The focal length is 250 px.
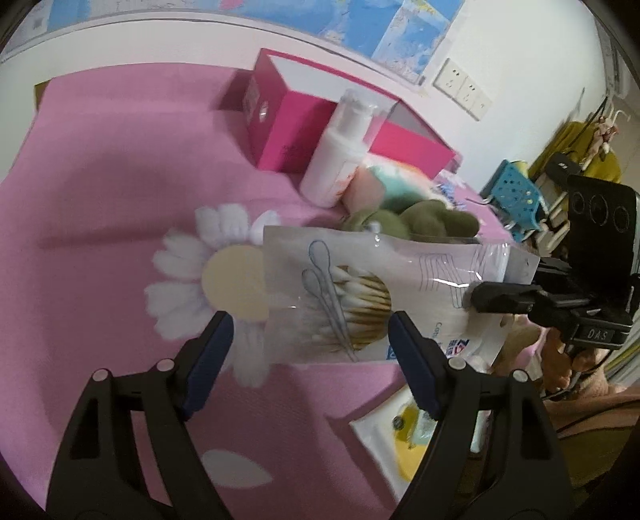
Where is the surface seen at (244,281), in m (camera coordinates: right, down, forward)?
(-0.044, 0.021, 0.160)

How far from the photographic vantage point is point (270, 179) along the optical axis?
24.0 cm

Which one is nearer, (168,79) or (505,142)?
(168,79)

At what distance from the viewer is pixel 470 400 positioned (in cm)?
5.0

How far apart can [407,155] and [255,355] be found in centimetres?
28.9

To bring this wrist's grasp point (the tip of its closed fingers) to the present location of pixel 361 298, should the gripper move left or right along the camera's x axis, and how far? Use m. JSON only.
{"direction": "right", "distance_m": 0.023}

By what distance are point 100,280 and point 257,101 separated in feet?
0.831

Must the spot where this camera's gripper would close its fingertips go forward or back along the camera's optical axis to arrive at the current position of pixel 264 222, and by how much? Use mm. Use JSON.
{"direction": "forward", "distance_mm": 62}

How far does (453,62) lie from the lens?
14.41 inches

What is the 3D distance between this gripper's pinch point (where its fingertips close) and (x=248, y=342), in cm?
4.2

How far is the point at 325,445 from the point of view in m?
0.109

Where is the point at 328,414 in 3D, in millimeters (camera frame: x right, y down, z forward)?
(11, 98, 123)

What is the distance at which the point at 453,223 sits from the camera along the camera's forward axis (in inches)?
6.83

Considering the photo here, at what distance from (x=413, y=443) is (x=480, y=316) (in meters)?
0.093

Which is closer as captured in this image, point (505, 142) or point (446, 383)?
point (446, 383)

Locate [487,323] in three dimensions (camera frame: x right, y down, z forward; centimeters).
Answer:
(11.0, 4.5, 11.8)

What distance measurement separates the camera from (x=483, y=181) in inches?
31.14

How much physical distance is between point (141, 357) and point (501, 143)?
1053mm

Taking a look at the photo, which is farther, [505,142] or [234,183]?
[505,142]

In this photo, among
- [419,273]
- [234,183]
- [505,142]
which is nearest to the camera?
[419,273]

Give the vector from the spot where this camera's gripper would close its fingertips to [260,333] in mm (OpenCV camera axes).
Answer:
(-30, 15, 12)

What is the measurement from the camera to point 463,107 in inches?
18.97

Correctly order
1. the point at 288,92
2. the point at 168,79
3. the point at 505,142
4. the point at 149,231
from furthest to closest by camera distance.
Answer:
the point at 505,142
the point at 168,79
the point at 288,92
the point at 149,231

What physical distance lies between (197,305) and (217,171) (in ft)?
0.458

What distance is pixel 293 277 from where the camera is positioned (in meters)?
0.109

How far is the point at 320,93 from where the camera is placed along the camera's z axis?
0.344 metres

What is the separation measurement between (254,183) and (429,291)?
0.183 meters
